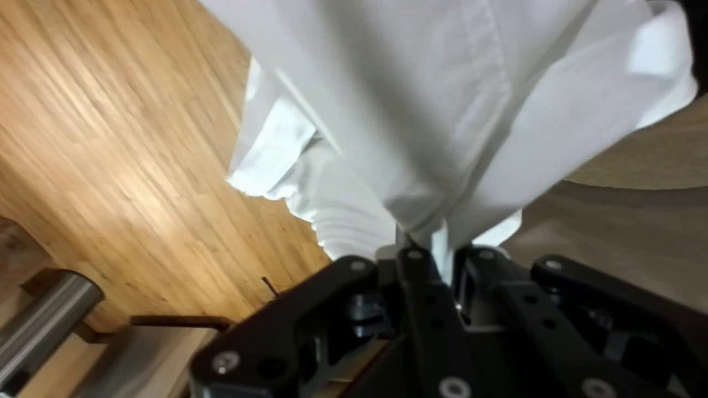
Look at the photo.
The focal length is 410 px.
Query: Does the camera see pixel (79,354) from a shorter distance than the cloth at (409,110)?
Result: nope
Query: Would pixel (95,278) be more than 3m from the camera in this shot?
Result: nope
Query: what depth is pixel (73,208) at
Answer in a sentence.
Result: From the look of it, pixel (73,208) is 1.85m from the camera.
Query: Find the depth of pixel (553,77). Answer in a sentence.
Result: Pixel (553,77) has a depth from the camera of 0.15m.
